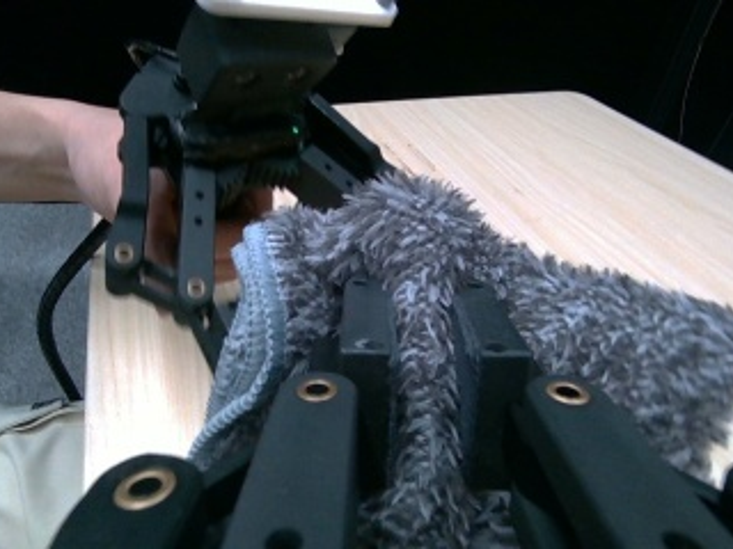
Of pixel (154, 152) and pixel (665, 280), the one farther from the camera is pixel (665, 280).
The 3D distance between the shaggy grey microfibre cloth at (566, 309) and pixel (8, 147) comes to 296 millimetres.
The image puts the shaggy grey microfibre cloth at (566, 309) at a depth of 94 millimetres.
